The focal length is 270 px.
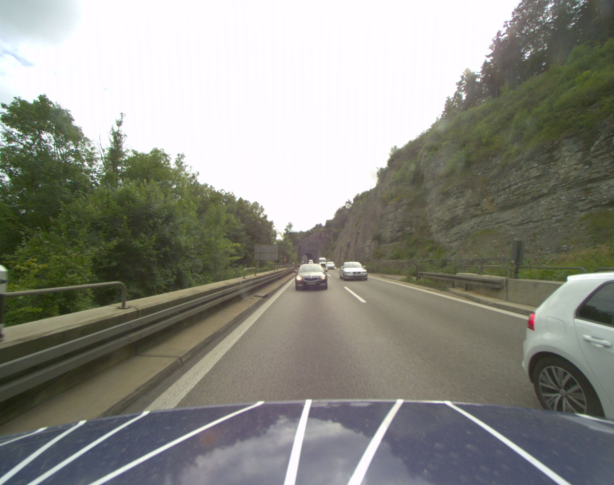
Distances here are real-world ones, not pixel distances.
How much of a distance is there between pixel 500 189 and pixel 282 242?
51.5 metres

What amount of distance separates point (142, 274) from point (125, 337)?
1251 cm

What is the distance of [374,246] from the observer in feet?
149

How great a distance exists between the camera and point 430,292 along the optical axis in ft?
42.5

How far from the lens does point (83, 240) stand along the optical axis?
10921mm

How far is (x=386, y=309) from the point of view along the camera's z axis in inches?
352

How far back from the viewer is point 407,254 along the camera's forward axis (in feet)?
123

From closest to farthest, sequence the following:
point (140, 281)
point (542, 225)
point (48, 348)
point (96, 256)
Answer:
1. point (48, 348)
2. point (96, 256)
3. point (140, 281)
4. point (542, 225)

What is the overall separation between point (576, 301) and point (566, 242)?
23324 millimetres

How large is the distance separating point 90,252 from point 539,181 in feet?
104

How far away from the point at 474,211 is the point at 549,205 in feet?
24.4

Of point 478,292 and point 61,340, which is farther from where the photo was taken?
point 478,292

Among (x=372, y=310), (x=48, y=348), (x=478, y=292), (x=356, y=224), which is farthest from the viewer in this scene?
(x=356, y=224)

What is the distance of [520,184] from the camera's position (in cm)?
2487

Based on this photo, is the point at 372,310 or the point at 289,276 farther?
the point at 289,276

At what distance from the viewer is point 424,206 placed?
41650 millimetres

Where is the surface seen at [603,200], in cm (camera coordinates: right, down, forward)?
(2084, -291, 1912)

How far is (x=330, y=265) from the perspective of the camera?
53262 millimetres

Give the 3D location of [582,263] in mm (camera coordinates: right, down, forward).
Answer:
(9823, 756, 9501)

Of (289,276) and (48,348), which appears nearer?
(48,348)

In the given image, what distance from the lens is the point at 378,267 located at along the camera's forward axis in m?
33.2

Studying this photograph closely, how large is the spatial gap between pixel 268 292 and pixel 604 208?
24.1 metres

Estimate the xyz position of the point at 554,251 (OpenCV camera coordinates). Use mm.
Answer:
(18011, 723, 19470)
